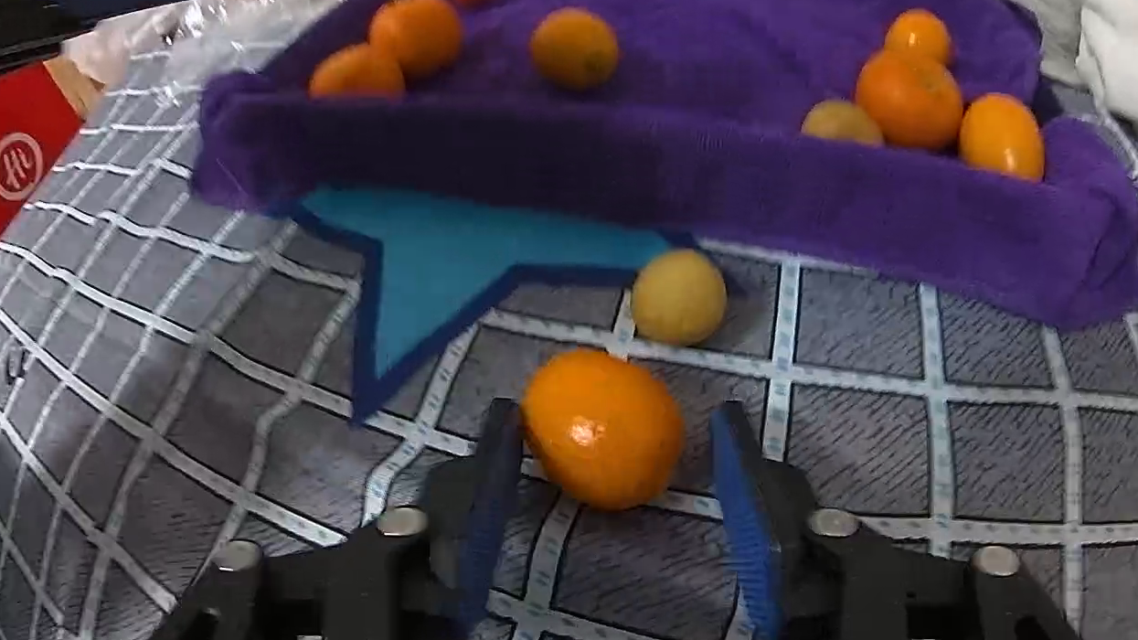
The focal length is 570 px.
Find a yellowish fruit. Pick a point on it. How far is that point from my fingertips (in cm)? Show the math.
Where the fingertips would meet: at (621, 425), depth ≈ 12.9 cm
Yellowish fruit: at (679, 295), depth ≈ 13.7 cm
Ahead = object depth − fingertip depth = 13.7 − 12.9 = 0.8 cm
Right of the fingertips ≈ 1.4 cm
Down from the fingertips ≈ -3.0 cm
Straight-line distance = √(ahead² + right² + down²) = √(0.8² + 1.4² + (-3.0)²) = 3.4 cm
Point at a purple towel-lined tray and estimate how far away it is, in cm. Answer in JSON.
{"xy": [735, 27], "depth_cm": 25.3}
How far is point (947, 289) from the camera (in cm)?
14.9
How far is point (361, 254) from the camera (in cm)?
17.6
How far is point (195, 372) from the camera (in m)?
0.143
